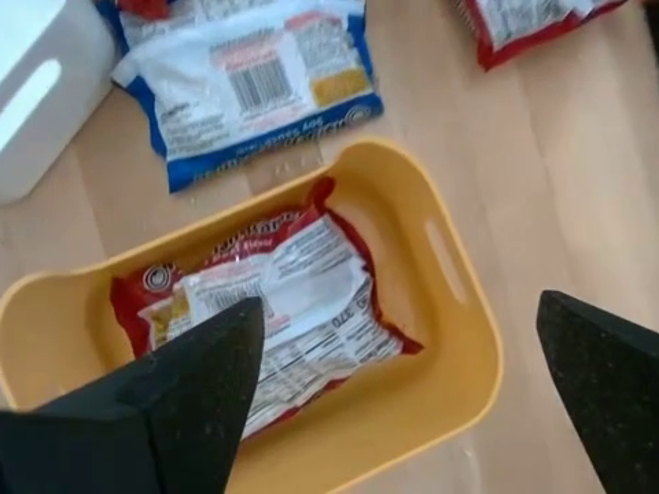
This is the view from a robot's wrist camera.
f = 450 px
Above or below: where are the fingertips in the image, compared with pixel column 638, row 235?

The fingertips appear below pixel column 638, row 235 in the image.

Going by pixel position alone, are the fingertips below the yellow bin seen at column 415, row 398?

No.

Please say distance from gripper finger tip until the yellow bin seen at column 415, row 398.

The yellow bin seen at column 415, row 398 sits 156 mm from the gripper's fingertips.

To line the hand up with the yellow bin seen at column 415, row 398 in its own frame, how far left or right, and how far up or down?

In the gripper's own frame, pointing the fingers straight at the yellow bin seen at column 415, row 398 calls for a shift of 23 mm right and 111 mm down.

